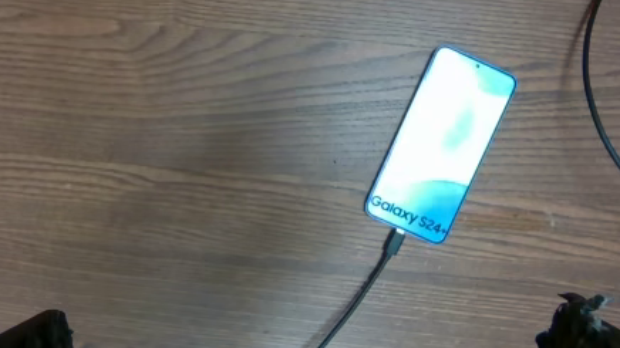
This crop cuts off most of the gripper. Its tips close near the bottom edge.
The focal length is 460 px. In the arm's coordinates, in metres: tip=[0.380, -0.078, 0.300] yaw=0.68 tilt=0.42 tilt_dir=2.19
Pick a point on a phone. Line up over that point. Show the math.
Phone: at (461, 100)
Going straight down, the gripper lands at: (285, 200)
Error right in the picture ≈ 0.147 m
Error up in the picture ≈ 0.087 m
Picture right, in the arm's axes = (cos(yaw), sin(yaw)) = (cos(0.68), sin(0.68)) = (0.778, 0.629)
Picture up, in the arm's axes = (-sin(yaw), cos(yaw)) = (-0.629, 0.778)
Move = error right * picture right + error up * picture up = 0.147 * (0.778, 0.629) + 0.087 * (-0.629, 0.778) = (0.060, 0.160) m
Goal = tip + move = (0.380, -0.078) + (0.060, 0.160) = (0.440, 0.082) m
Distance to move = sqrt(0.060^2 + 0.160^2) = 0.171 m
Lined up already (within 0.02 m)? 0.171 >= 0.02, so no
